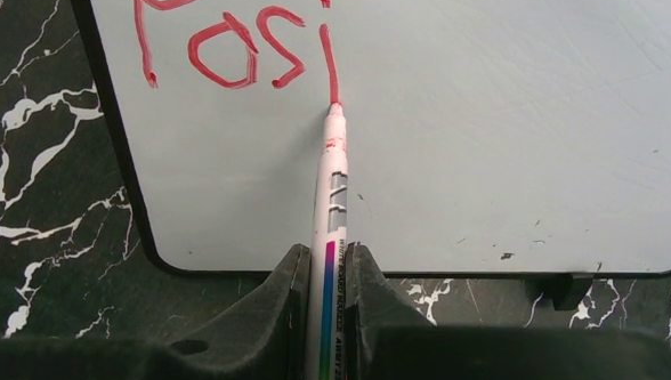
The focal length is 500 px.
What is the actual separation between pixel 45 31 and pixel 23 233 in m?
0.114

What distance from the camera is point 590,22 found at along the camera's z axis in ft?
0.542

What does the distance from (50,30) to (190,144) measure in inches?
6.10

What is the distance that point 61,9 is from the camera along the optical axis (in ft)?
0.945

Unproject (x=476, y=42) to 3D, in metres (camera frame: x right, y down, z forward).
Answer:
(0.049, -0.051, 0.170)

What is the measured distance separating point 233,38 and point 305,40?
2.4cm

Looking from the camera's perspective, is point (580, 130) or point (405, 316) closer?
point (405, 316)

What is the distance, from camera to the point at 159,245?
0.239 metres

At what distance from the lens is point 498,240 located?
0.248 metres

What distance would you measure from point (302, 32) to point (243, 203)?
0.281 ft

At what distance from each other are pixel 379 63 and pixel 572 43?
6.8cm

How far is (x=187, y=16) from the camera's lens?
16.1 cm

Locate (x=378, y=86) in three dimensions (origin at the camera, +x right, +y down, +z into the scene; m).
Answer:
(0.016, -0.038, 0.181)

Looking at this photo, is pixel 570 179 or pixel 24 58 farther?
pixel 24 58

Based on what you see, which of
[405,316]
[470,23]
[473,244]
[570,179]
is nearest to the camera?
[405,316]

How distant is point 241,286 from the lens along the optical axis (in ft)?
0.918

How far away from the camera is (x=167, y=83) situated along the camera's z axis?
17.8cm

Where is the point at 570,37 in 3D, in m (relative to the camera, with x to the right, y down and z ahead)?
(0.082, -0.053, 0.169)

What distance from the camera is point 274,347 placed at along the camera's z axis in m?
0.075

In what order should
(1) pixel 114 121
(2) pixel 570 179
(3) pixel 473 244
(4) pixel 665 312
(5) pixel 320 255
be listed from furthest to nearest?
1. (4) pixel 665 312
2. (3) pixel 473 244
3. (2) pixel 570 179
4. (1) pixel 114 121
5. (5) pixel 320 255

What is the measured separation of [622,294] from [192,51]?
29.1 cm

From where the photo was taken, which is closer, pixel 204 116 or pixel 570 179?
pixel 204 116

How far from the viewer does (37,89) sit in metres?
0.281
